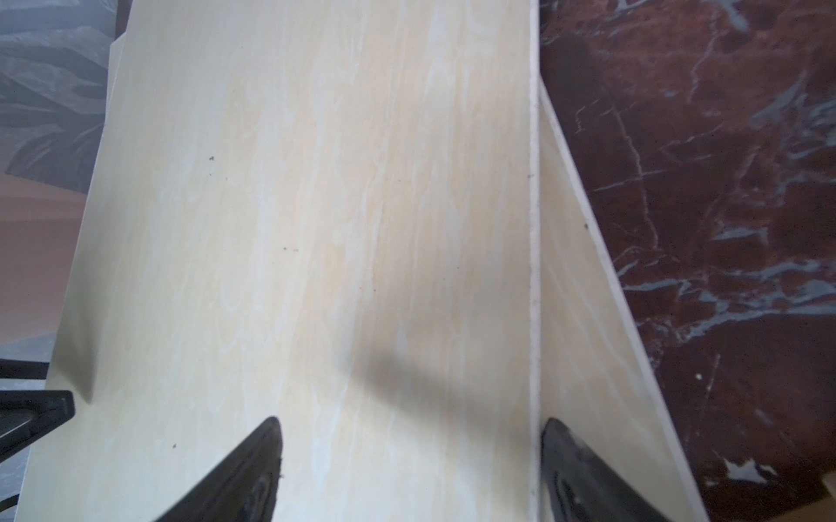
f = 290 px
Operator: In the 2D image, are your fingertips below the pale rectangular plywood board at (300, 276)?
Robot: Yes.
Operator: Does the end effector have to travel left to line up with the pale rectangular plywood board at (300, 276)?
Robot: Yes.
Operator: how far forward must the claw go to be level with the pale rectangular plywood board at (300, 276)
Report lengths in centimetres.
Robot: About 6.7 cm, forward only.
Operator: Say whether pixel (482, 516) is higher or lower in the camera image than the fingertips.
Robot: In the camera image, pixel (482, 516) appears lower than the fingertips.
